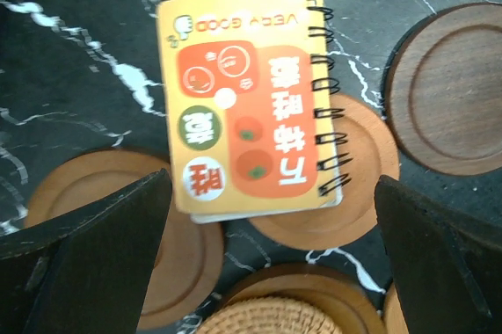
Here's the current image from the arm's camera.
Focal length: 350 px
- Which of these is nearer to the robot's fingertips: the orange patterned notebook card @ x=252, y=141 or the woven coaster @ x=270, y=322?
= orange patterned notebook card
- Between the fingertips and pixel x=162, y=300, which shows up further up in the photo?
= the fingertips
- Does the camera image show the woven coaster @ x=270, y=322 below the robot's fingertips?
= yes
